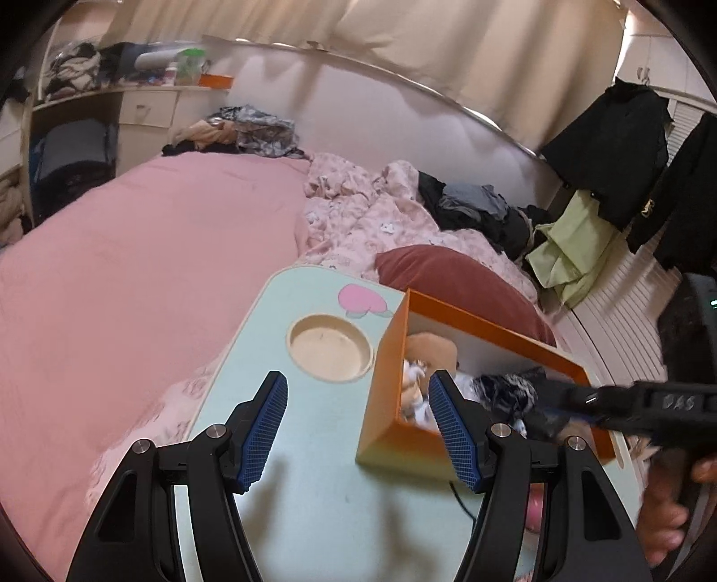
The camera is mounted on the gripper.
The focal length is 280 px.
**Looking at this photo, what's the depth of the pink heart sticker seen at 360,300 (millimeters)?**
310 mm

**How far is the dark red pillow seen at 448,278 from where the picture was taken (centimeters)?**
38 cm

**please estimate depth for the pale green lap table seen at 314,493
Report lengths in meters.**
0.14 m

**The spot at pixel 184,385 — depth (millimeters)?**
204 mm

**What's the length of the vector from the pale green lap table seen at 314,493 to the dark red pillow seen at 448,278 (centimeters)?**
33 cm

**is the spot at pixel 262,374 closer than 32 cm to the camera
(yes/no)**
yes

